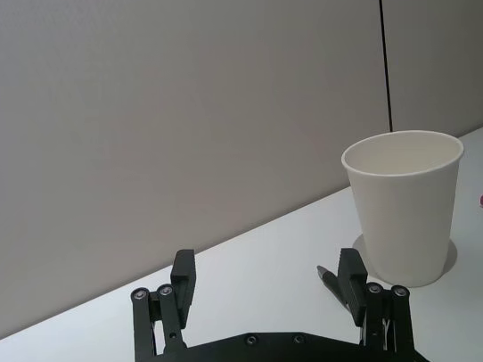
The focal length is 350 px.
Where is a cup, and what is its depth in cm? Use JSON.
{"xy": [413, 233], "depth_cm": 26.3}
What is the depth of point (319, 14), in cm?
38.8
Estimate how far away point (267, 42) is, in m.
0.38
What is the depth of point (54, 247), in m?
0.35
